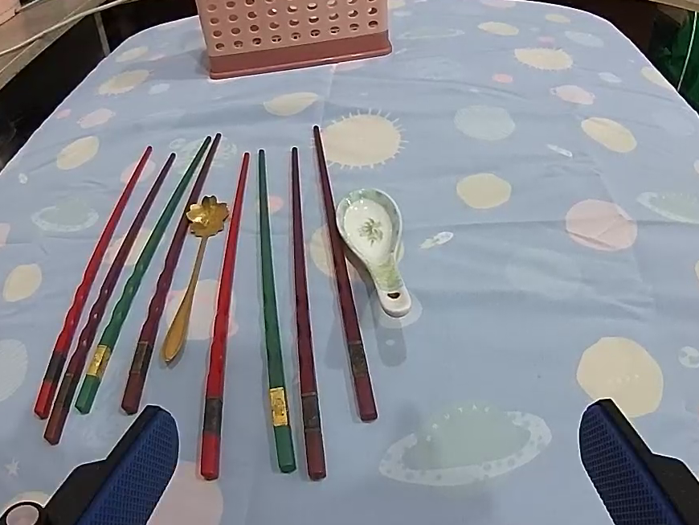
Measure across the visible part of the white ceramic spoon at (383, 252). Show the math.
Real span ≈ 3.0 cm
Edge pixels: (353, 263), (401, 246)
Span in pixels = √((401 − 353)² + (263 − 246)²) = 51 px
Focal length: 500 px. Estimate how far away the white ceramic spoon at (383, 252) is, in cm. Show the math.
Depth = focal length × real span ÷ span in pixels = 500 × 3.0 ÷ 51 = 29.4 cm
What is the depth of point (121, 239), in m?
0.301
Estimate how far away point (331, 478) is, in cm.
19.7
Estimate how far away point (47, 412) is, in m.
0.214
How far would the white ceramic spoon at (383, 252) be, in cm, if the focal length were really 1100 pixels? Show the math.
Depth = focal length × real span ÷ span in pixels = 1100 × 3.0 ÷ 51 = 64.7 cm
